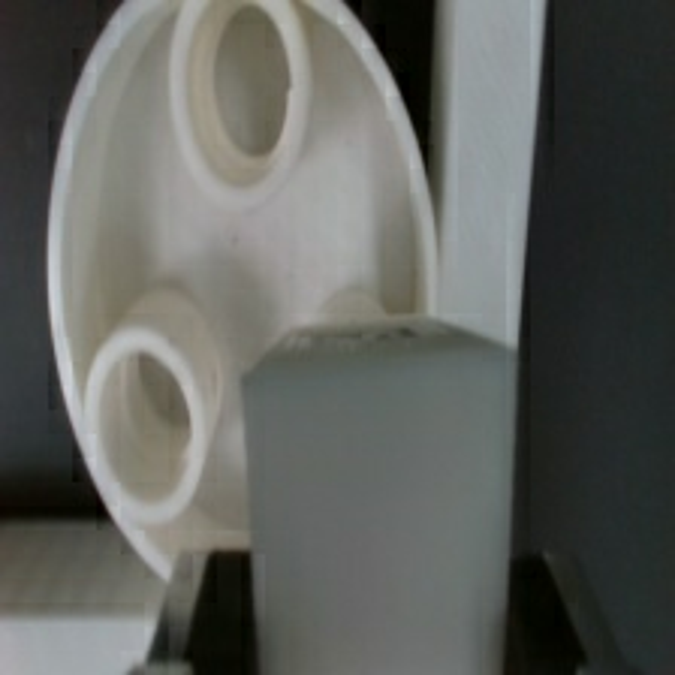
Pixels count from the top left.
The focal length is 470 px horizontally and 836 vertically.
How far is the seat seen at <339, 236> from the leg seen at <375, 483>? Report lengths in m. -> 0.077 m.
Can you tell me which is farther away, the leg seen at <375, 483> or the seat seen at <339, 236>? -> The seat.
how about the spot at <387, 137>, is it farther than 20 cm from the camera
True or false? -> False.
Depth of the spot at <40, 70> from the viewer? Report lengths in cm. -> 14.2 cm.
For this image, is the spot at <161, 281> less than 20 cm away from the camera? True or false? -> True.
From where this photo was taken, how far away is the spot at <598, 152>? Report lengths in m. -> 0.143 m.
